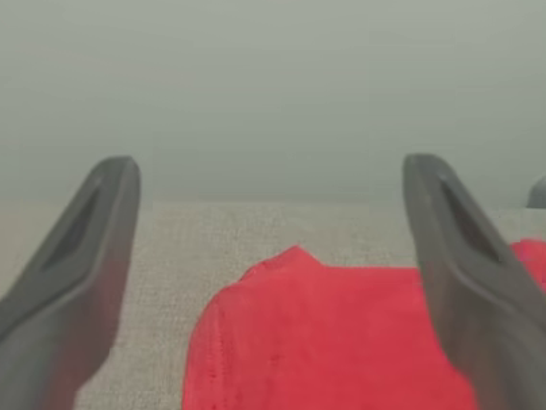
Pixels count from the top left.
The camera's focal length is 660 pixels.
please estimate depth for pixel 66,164 70.6 cm
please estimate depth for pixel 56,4 61.9 cm
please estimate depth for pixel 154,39 64.1 cm
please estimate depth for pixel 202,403 28.5 cm
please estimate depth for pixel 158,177 71.3 cm
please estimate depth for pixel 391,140 70.6 cm
